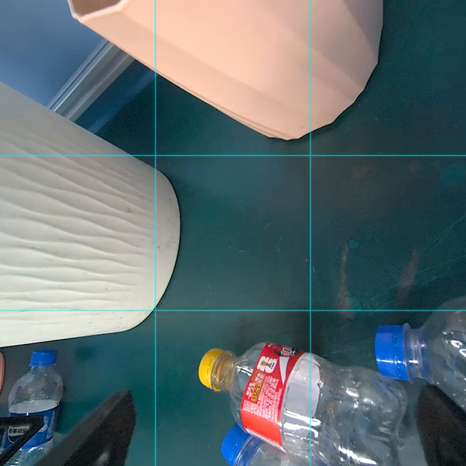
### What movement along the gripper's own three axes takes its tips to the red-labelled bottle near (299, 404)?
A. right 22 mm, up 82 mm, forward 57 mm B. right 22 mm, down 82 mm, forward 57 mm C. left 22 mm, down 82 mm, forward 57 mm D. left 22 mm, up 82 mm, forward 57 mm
B. right 22 mm, down 82 mm, forward 57 mm

